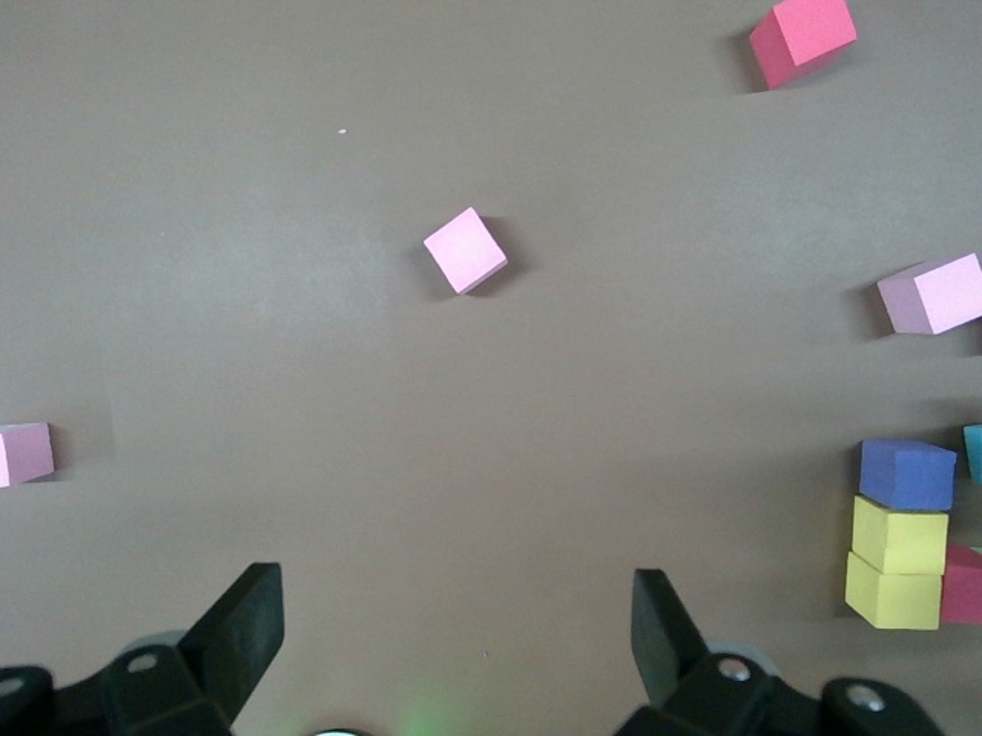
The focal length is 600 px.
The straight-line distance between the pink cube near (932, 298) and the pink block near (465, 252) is 0.45 metres.
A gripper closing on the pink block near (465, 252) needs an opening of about 0.06 metres.
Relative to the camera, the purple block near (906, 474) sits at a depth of 0.59 metres.
